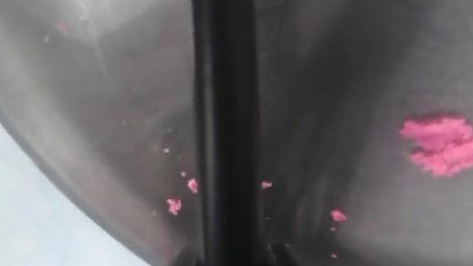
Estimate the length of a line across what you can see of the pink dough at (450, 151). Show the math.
Real size ≈ 1.5 cm
Opposite edges: (447, 116), (453, 175)
Apparent size = √((453 - 447)² + (175 - 116)²) = 59 px
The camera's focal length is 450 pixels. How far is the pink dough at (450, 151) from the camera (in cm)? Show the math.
Depth = focal length × real size / apparent size = 450 × 1.5 / 59 = 11.4 cm
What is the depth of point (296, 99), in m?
0.116
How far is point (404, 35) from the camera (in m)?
0.106
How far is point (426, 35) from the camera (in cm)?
10.5
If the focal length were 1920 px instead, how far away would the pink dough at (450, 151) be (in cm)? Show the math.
Depth = focal length × real size / apparent size = 1920 × 1.5 / 59 = 48.8 cm
